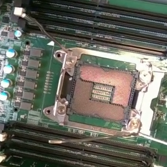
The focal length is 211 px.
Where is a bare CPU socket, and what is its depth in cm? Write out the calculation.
Location: (102, 92)
Edges: (73, 87), (132, 98)
Size in pixels = √((132 − 73)² + (98 − 87)²) = 60 px
Real size ≈ 5.7 cm
Depth = focal length × real size ÷ size in pixels = 211 × 5.7 ÷ 60 = 20.0 cm
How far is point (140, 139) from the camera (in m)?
0.204
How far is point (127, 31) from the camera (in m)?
0.194
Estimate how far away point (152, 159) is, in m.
0.197
